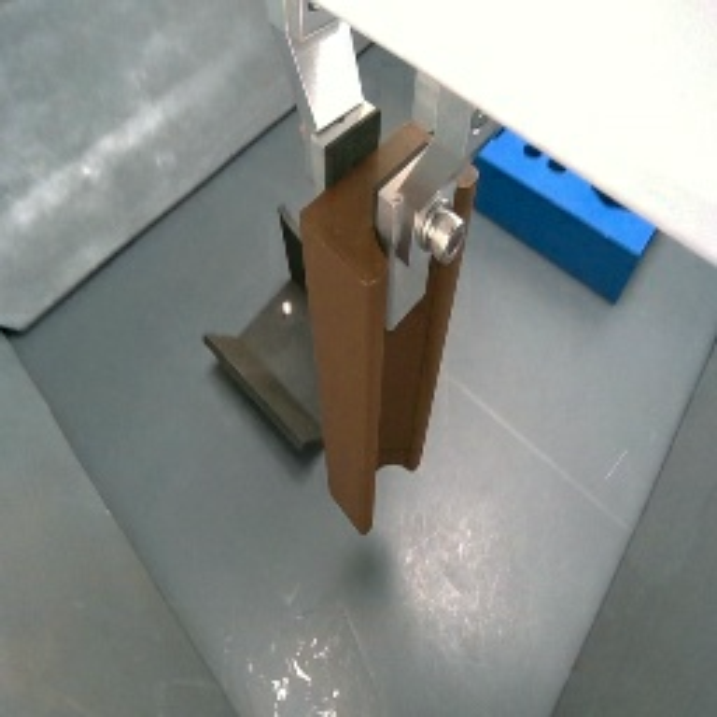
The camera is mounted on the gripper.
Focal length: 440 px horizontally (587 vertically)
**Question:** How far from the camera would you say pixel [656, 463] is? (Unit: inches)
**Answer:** 13.2

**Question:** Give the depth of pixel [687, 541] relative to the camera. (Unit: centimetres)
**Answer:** 27.9

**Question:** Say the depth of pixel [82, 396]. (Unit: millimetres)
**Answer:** 397

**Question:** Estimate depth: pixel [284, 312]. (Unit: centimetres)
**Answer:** 41.0

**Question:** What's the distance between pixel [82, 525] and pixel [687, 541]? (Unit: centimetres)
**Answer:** 41.5

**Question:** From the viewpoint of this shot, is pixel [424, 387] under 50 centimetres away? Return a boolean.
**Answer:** true

